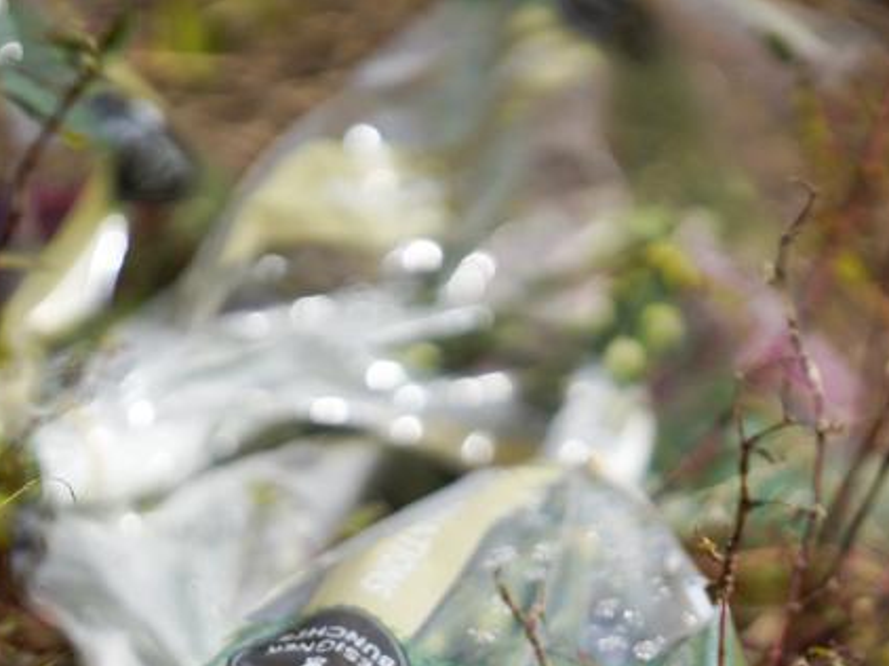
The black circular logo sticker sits 100.2cm from the camera.
